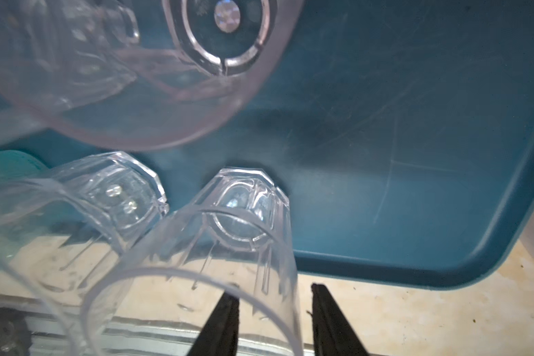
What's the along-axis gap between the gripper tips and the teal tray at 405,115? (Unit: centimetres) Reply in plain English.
Roughly 7.4 cm.
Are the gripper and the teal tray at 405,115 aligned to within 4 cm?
no
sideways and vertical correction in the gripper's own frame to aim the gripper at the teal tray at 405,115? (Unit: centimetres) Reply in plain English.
Shift 7.7 cm to the right and 5.7 cm up.
